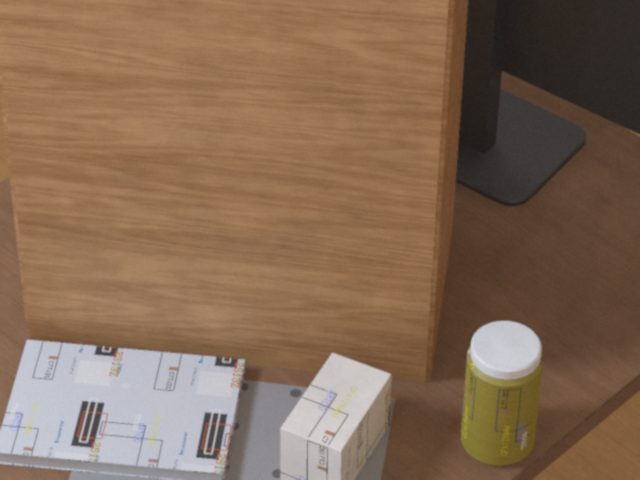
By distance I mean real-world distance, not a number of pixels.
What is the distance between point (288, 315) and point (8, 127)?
36.3cm

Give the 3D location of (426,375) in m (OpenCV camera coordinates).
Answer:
(0.115, 0.146, 2.451)

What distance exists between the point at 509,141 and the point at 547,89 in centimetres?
12.5

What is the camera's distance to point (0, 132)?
13.646 feet

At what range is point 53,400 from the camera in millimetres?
2405

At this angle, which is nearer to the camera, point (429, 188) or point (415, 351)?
point (429, 188)

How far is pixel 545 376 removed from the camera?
8.082 feet

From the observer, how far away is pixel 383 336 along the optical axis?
7.919 ft

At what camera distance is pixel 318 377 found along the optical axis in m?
2.35

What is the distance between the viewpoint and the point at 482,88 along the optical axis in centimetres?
264.8

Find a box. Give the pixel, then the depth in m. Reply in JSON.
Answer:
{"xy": [336, 422], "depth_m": 2.303}

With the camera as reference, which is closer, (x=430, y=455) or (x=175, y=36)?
(x=175, y=36)

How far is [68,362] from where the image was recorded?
2445mm

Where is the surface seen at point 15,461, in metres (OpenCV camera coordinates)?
(-0.316, 0.230, 2.361)

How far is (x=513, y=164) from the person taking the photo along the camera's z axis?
8.852 feet

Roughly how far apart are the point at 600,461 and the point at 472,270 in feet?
3.61

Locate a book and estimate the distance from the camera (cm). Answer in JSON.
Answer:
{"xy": [122, 411], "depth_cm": 239.5}

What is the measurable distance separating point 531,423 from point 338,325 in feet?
0.76
